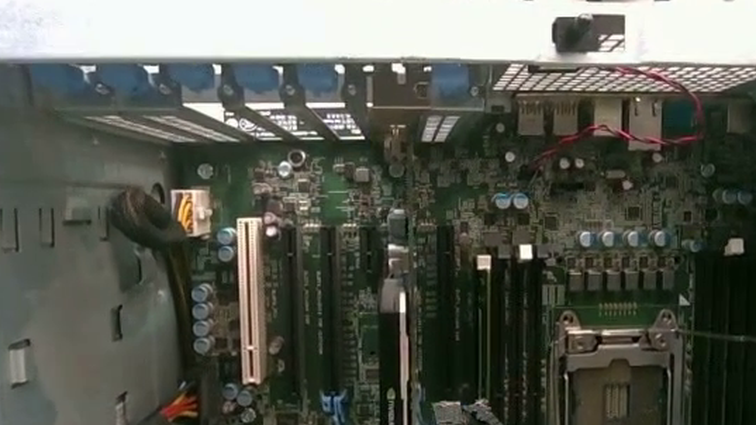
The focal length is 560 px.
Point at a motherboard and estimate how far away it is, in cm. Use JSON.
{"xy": [517, 301], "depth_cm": 30.0}
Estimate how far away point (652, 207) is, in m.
0.304
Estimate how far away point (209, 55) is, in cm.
14.3
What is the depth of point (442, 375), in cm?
30.2
